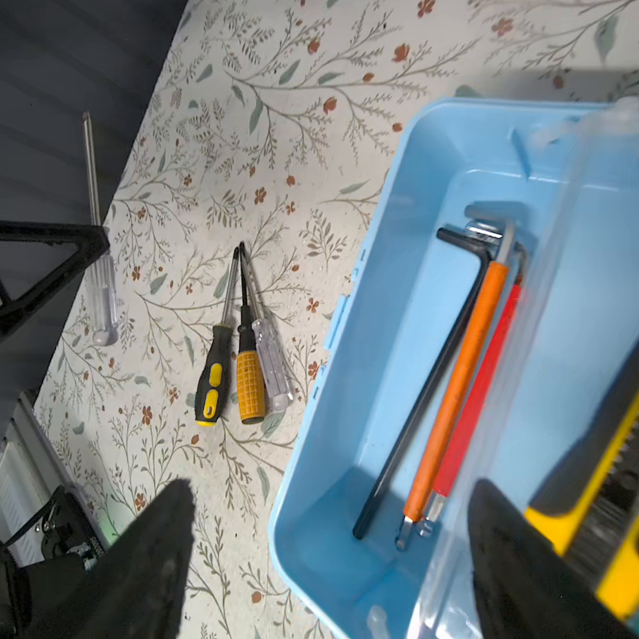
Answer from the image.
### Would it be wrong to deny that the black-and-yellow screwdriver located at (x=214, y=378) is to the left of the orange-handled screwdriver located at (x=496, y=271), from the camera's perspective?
yes

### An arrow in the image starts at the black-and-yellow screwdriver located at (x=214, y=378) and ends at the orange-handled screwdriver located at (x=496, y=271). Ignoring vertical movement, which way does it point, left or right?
right

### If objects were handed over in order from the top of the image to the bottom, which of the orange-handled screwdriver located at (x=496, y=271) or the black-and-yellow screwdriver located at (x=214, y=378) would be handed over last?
the black-and-yellow screwdriver

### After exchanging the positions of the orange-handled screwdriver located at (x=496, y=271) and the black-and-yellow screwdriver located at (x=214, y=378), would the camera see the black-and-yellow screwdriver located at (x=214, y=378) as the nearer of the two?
yes

